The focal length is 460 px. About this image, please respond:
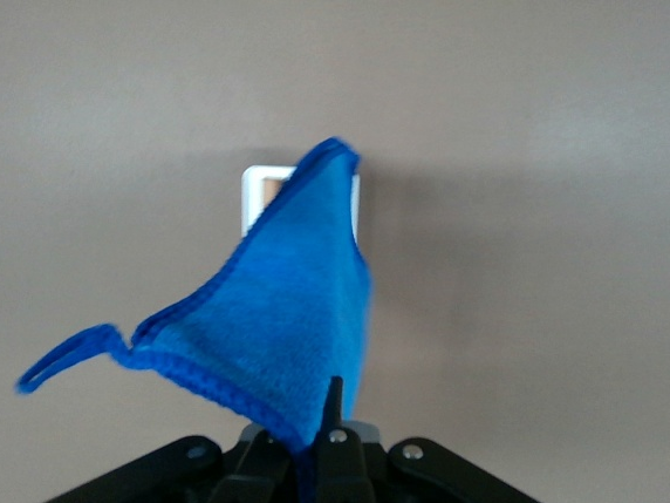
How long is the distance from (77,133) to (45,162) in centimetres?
4.1

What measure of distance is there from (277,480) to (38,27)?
45.3 cm

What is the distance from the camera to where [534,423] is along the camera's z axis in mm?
500

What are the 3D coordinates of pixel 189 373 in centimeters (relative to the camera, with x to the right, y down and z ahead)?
(-4.2, 3.5, 13.2)

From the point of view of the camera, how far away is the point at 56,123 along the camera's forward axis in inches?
16.19

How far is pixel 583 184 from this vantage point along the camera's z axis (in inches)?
17.64

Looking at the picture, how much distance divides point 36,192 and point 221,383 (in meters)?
0.389

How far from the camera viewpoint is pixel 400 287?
45.9 cm

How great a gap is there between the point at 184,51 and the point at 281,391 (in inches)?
14.37

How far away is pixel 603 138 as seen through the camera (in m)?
0.440

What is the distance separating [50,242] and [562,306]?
516 millimetres

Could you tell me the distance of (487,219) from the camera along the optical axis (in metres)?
0.450

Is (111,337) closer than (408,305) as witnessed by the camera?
Yes

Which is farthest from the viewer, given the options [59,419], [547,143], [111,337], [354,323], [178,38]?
[59,419]

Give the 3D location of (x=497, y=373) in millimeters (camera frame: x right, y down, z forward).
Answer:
(175, 132, 485)

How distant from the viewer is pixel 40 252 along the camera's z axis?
0.433 meters

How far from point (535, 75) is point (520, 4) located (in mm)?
66

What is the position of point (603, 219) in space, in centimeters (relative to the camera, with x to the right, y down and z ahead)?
(27.6, -3.2, 45.7)

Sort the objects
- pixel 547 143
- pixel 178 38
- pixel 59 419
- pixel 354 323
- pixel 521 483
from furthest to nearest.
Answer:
pixel 521 483 → pixel 59 419 → pixel 547 143 → pixel 178 38 → pixel 354 323

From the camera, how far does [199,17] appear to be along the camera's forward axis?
39.9cm

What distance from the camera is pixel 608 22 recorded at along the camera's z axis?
0.418 m

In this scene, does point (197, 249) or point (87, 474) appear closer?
point (197, 249)

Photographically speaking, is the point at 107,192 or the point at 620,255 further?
the point at 620,255
